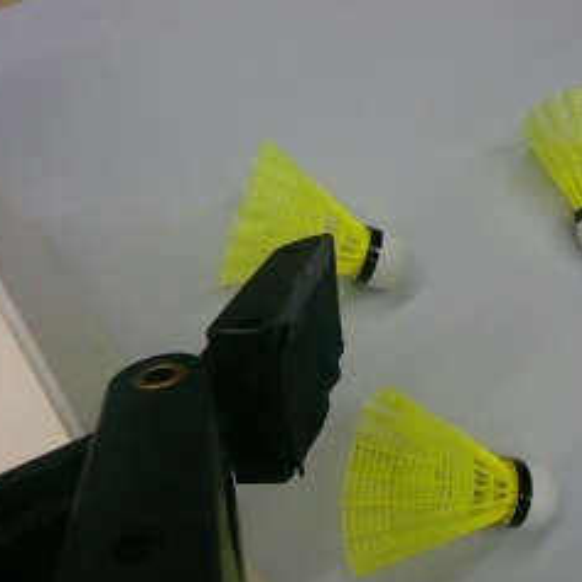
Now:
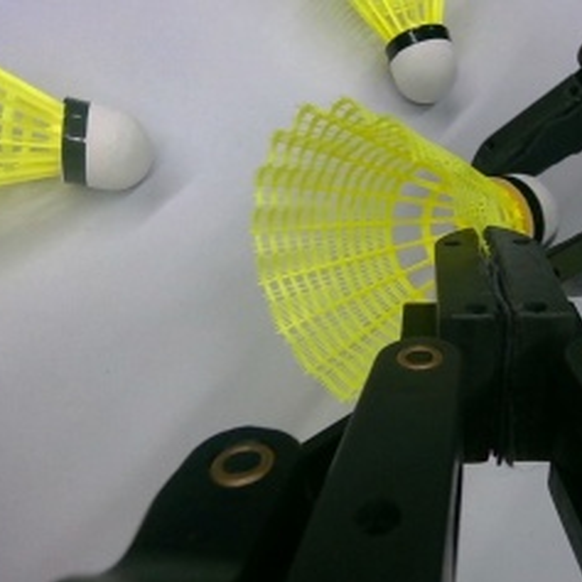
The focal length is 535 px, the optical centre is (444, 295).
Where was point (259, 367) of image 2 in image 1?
hidden
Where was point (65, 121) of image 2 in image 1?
[370, 242]
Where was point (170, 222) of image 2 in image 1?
[409, 316]
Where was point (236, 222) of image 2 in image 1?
[453, 323]
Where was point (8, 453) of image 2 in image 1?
hidden
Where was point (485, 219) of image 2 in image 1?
out of view
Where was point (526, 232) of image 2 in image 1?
moved
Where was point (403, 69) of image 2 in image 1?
out of view
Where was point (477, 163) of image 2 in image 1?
moved
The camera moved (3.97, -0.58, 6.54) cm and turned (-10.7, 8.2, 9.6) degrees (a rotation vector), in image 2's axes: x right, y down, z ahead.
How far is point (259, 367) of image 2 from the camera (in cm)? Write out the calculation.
Match in image 1: hidden, so can't triangulate
Depth by eye ≈ 17.6 cm
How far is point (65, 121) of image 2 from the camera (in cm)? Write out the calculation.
Match in image 1: (370, 242)
Lens distortion: small
Without the rotation = (370, 242) rotated by (10.7, -8.2, -9.6) degrees = (269, 156)
Shift in x = 269 − 65 = 204 px
Pixels from centre = 269 − 444 = -175 px
Depth = (focal length × move right − pixels from centre × move ahead) / shift = (535 × 3.97 − (-175) × 6.54) / 204 = (2123.95 − (-1144.5)) / 204 = 3268.45 / 204 = 16.0 cm
